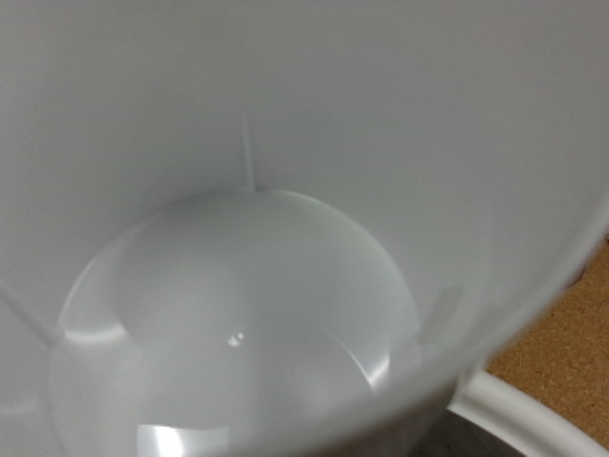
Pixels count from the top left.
The camera is separated from the spot at (592, 398) by 417 millimetres.
Checking the spot at (501, 389) against the spot at (579, 336), the farther from the camera turns out to be the spot at (579, 336).
The range from the camera to the spot at (585, 427) is 400 millimetres.
In camera coordinates, the spot at (558, 417) has a depth of 197 millimetres.
Looking through the camera, the spot at (476, 385) is about 205 millimetres away.
Measured point to point, the spot at (592, 398) and the spot at (579, 336) are 53 millimetres apart.
